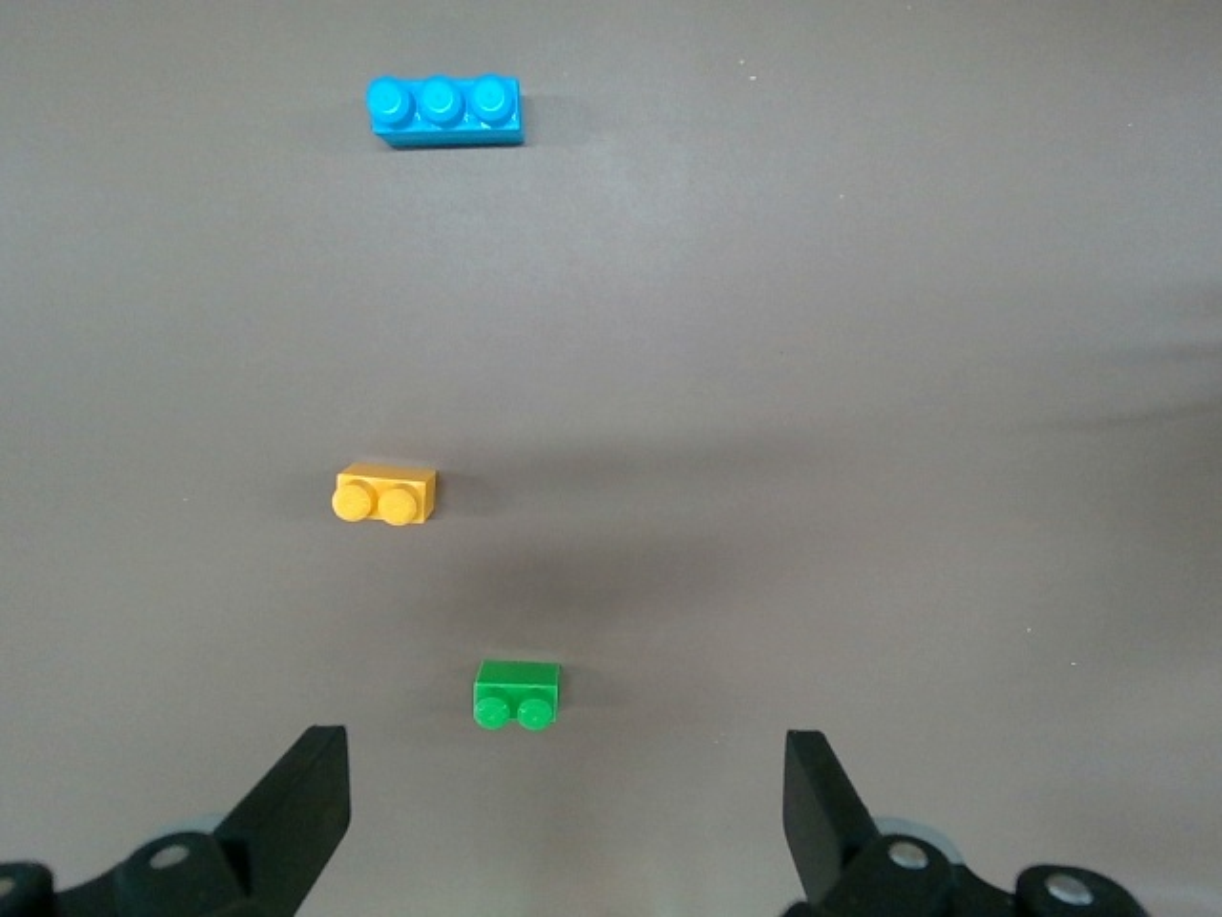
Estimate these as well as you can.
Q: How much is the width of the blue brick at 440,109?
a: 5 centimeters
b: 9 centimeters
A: a
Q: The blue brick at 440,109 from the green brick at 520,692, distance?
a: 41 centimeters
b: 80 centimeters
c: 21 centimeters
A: a
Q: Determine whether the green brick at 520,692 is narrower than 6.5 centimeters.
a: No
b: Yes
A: b
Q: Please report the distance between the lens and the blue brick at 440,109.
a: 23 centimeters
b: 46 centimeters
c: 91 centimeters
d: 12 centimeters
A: b
